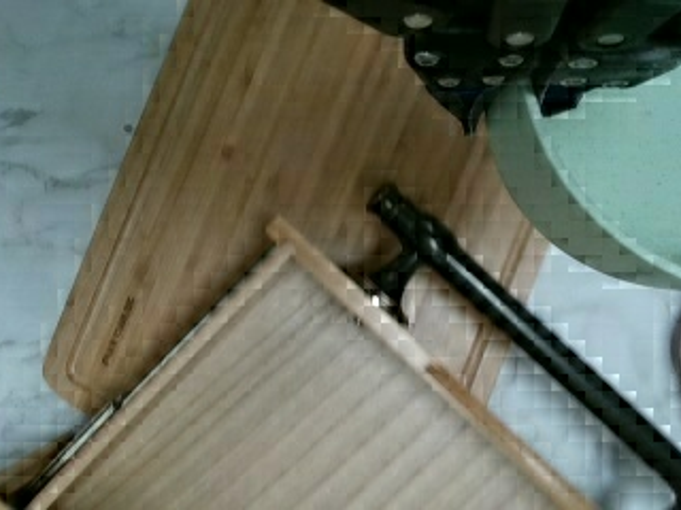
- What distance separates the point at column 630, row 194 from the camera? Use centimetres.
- Around 18.9 cm.
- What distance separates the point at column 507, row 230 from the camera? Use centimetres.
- Around 45.8 cm.
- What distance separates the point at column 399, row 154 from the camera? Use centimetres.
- Around 45.9 cm.
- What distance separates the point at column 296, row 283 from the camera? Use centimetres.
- Around 44.1 cm.
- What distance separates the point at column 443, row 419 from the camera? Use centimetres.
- Around 44.3 cm.
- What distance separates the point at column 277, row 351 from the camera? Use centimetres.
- Around 44.2 cm.
